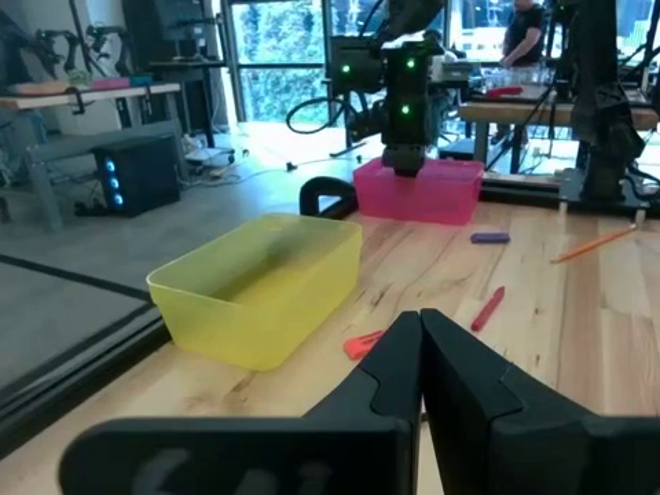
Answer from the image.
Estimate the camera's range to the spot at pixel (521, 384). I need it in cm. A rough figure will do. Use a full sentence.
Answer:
Seen from the camera, the spot at pixel (521, 384) lies at a depth of 6 centimeters.
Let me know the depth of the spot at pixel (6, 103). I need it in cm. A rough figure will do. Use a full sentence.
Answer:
The z-distance from the camera to the spot at pixel (6, 103) is 264 centimeters.
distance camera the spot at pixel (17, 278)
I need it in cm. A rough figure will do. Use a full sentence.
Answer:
The image puts the spot at pixel (17, 278) at a depth of 248 centimeters.
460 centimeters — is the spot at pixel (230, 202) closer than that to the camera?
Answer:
Yes.
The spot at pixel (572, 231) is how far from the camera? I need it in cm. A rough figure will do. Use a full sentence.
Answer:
Relative to the camera, the spot at pixel (572, 231) sits at a depth of 58 centimeters.
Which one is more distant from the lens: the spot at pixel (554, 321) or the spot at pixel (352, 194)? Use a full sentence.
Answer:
For the spot at pixel (554, 321) versus the spot at pixel (352, 194), the deeper object is the spot at pixel (352, 194).
